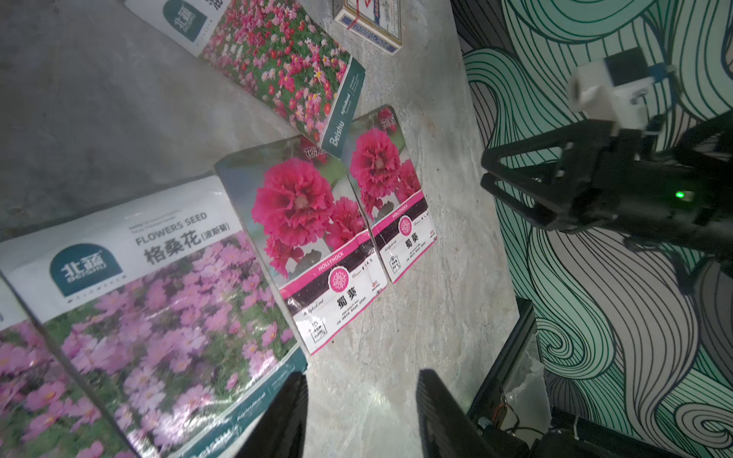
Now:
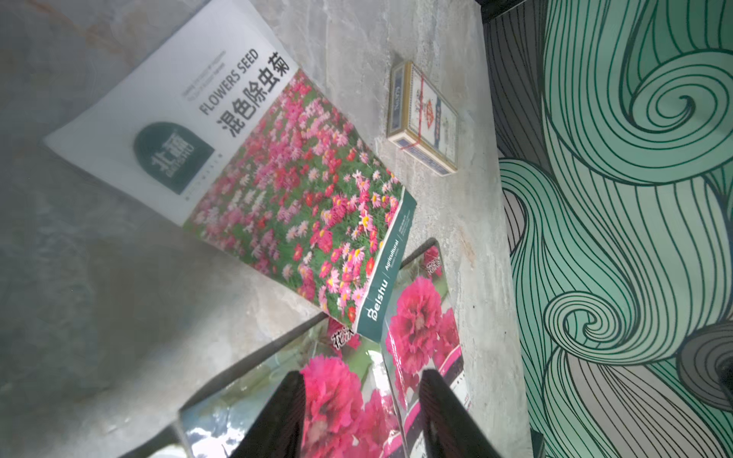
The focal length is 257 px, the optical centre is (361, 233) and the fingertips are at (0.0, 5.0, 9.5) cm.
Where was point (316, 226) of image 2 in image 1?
[281, 73]
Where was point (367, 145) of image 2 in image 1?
[315, 22]
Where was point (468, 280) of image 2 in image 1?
[430, 147]
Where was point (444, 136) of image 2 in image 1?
[384, 14]
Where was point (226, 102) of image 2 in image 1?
out of view
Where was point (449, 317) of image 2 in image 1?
[407, 166]
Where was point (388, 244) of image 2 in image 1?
[341, 96]
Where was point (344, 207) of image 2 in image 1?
[300, 63]
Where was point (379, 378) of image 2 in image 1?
[347, 190]
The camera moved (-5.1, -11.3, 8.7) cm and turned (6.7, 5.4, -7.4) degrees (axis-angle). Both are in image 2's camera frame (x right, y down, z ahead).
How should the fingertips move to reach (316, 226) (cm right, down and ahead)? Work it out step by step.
Match in image 1: (281, 73)
Lens distortion: small, but non-square pixels can throw off triangulation
Depth ≈ 15.1 cm
Right of the camera = (x - centre x) * depth / focal length = (316 - 361) * 15.1 / 257 = -2.6 cm
Down from the camera = (y - centre y) * depth / focal length = (226 - 233) * 15.1 / 257 = -0.4 cm
Offset = (right, down, depth) - fingertips = (-2.6, -0.4, 15.1) - (0.0, 5.0, 9.5) = (-2.6, -5.4, 5.6) cm
Would the fingertips close on that exact spot? no
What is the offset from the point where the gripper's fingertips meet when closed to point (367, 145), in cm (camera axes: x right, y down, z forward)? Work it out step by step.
Match in image 1: (315, 22)
Lens distortion: small, but non-square pixels can throw off triangulation
Depth ≈ 18.2 cm
Right of the camera ≈ 0.4 cm
Down from the camera ≈ -5.8 cm
Offset = (right, down, depth) - fingertips = (0.4, -5.8, 18.2) - (0.0, 5.0, 9.5) = (0.4, -10.8, 8.7) cm
Would the fingertips close on that exact spot? no
